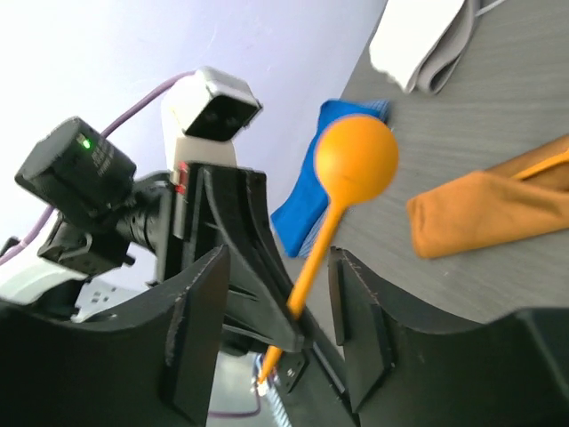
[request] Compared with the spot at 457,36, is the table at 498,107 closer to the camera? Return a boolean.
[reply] True
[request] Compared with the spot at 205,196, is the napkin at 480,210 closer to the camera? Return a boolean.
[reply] False
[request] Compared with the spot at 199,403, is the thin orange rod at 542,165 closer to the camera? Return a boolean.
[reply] False
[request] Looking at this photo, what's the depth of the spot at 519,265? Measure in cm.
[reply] 32.4 cm
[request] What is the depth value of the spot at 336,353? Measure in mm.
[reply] 500 mm
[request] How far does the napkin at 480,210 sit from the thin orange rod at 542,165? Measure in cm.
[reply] 6.7 cm
